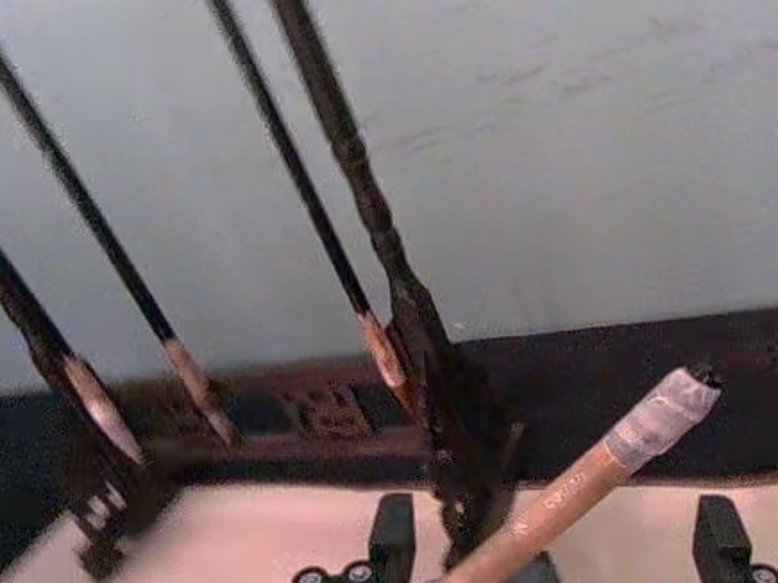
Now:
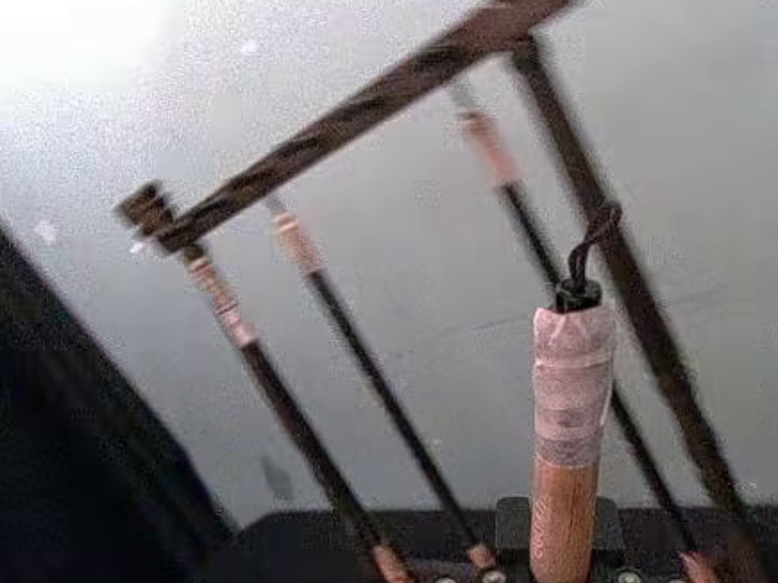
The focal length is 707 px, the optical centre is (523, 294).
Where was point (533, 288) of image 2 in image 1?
[254, 128]
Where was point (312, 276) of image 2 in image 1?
out of view
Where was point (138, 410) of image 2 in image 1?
out of view
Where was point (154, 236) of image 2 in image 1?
out of view
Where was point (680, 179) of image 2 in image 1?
[394, 19]
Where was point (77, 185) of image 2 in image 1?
out of view
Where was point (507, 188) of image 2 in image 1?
out of view
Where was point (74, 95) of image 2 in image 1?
out of view
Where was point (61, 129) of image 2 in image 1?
out of view
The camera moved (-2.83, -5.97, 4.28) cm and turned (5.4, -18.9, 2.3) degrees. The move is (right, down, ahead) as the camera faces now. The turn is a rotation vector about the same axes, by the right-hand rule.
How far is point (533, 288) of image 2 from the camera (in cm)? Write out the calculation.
Same point in image 1: (254, 128)
Lens distortion: small
With the camera's turn undone = (254, 128) rotated by (-5.4, 18.9, -2.3) degrees = (497, 211)
Disparity in y = 211 - 288 = -77 px
Pixels from centre = 211 - 294 = -83 px
Depth = (focal length * move down - pixels from centre * move ahead) / disparity = (707 * (-5.97) - (-83) * 4.28) / (-77) = (-4220.79 - (-355.24)) / (-77) = -3865.55 / (-77) = 50.2 cm
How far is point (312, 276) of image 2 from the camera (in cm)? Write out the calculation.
Same point in image 1: out of view, so can't triangulate
Depth ~ 30.9 cm
